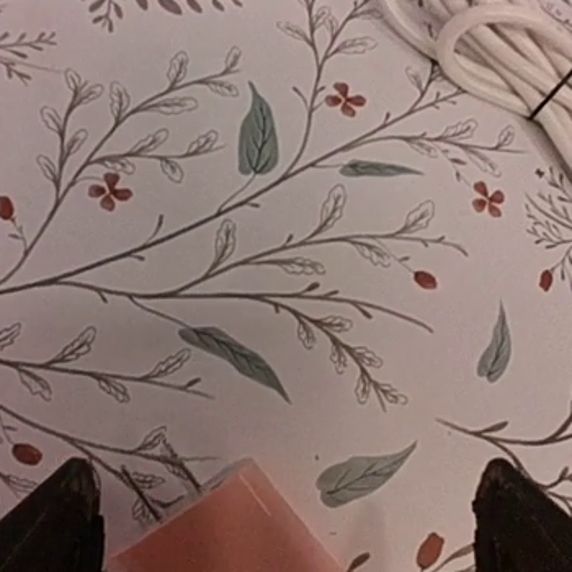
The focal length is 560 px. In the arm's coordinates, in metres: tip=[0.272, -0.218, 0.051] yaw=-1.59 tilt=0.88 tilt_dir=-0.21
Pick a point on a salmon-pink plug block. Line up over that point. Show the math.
Salmon-pink plug block: at (232, 543)
Spot straight below the gripper: (262, 487)
Gap right in the picture ≈ -0.007 m
Gap up in the picture ≈ -0.012 m
Picture right, in the arm's axes = (cos(yaw), sin(yaw)) = (cos(-1.59), sin(-1.59)) = (-0.019, -1.000)
Picture up, in the arm's axes = (-sin(yaw), cos(yaw)) = (1.000, -0.019)
Move = gap right * picture right + gap up * picture up = -0.007 * (-0.019, -1.000) + (-0.012) * (1.000, -0.019) = (-0.012, 0.007) m
Target = tip + move = (0.272, -0.218) + (-0.012, 0.007) = (0.260, -0.211) m
Length of the move = sqrt((-0.012)^2 + 0.007^2) = 0.014 m
Lined up to begin with (within 0.02 m)? 0.014 < 0.02, so yes
